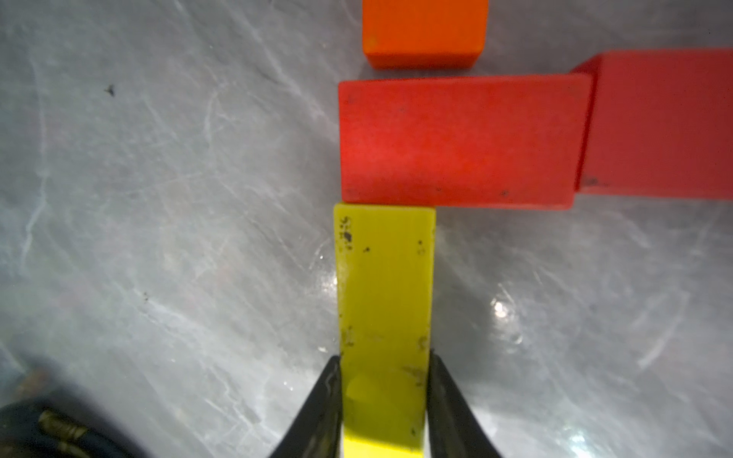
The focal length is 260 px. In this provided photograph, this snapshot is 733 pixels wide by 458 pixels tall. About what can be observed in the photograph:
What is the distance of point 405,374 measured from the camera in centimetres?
7.9

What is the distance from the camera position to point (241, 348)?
0.354 feet

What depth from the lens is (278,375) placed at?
0.11 metres

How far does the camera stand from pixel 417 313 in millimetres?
74

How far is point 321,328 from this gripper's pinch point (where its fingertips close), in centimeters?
2.6

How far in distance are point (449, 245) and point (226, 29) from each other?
0.312ft

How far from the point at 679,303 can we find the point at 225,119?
0.507 ft

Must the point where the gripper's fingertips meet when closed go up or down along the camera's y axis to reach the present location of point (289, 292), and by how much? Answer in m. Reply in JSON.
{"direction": "up", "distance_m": 0.026}

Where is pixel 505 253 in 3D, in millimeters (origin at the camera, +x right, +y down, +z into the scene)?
(42, 9, 83)

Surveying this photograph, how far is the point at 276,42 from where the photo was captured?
0.08 metres

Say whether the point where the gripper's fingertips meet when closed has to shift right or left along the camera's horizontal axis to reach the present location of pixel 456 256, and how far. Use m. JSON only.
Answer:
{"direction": "right", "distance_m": 0.026}

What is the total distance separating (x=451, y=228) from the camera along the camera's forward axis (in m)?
0.08

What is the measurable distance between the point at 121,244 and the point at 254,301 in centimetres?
6.0

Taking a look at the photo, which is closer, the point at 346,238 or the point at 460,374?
the point at 346,238

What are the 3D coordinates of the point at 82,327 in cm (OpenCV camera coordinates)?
(-13.6, 4.5, 11.9)

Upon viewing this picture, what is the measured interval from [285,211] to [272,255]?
0.68 inches

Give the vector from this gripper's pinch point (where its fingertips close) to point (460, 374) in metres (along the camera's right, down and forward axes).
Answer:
(0.031, 0.002, 0.000)

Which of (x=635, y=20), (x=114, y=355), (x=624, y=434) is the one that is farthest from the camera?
(x=114, y=355)

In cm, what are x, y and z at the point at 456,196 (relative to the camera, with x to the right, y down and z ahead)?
(2.1, -0.7, 6.7)

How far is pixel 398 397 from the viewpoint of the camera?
8.0 cm

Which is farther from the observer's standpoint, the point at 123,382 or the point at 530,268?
the point at 123,382

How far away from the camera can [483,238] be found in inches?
3.26

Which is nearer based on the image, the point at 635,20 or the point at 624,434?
the point at 635,20

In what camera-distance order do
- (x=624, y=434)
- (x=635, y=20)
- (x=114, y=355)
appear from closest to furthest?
(x=635, y=20), (x=624, y=434), (x=114, y=355)

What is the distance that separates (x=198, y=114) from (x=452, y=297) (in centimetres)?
10.5

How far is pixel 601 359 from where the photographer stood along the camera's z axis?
3.40 inches

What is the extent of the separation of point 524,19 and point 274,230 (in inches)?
3.79
